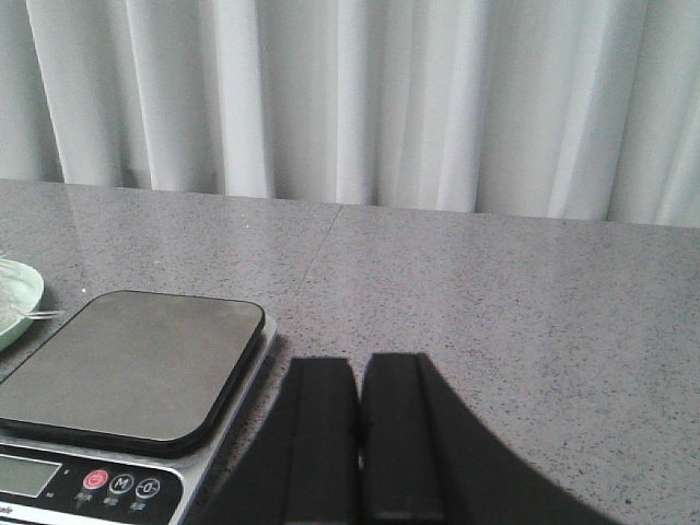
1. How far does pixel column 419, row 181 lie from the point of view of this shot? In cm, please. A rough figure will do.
71 cm
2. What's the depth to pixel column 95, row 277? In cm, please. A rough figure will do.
52 cm
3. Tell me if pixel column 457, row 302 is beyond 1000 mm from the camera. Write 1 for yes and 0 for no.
0
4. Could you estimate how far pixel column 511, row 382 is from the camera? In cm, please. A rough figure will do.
39 cm
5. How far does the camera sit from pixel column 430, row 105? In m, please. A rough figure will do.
0.66 m
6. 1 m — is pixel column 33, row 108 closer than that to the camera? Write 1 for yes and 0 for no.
1
